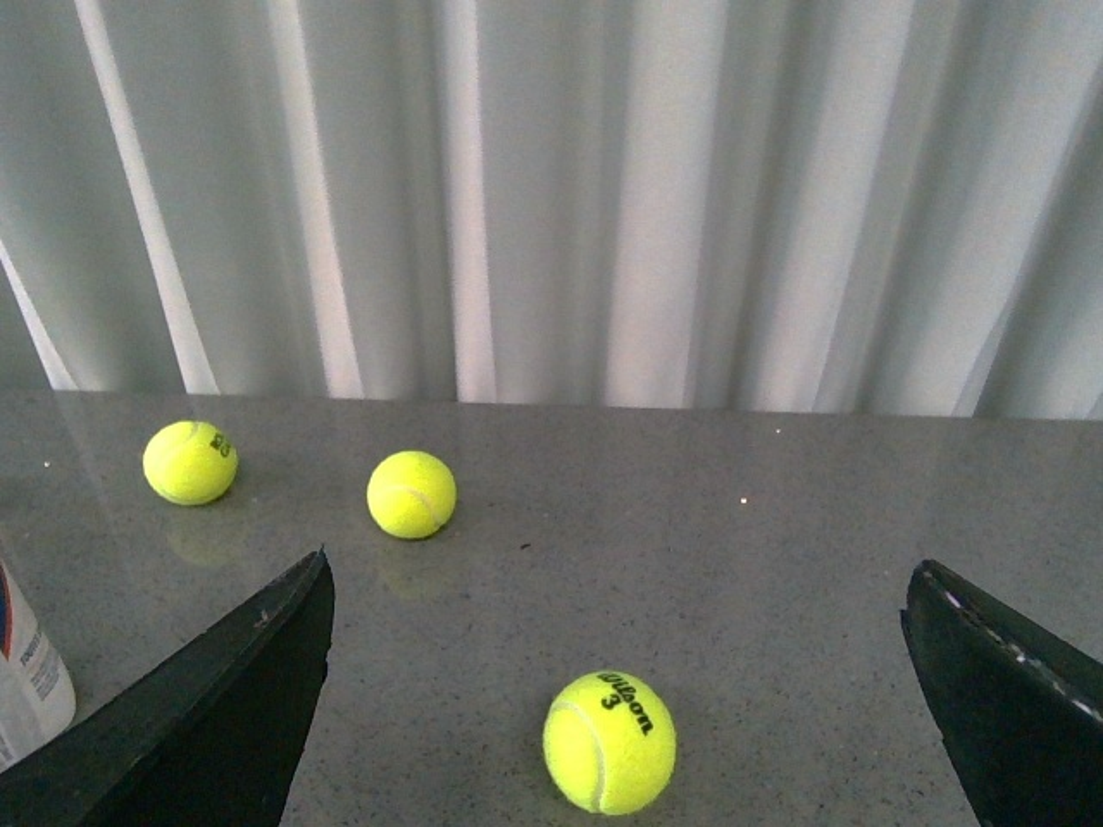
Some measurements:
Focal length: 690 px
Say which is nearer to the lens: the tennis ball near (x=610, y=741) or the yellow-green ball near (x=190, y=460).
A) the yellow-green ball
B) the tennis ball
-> B
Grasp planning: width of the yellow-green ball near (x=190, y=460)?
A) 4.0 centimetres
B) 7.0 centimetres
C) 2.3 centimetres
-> B
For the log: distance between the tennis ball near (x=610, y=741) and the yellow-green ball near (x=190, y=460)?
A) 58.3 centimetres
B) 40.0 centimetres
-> B
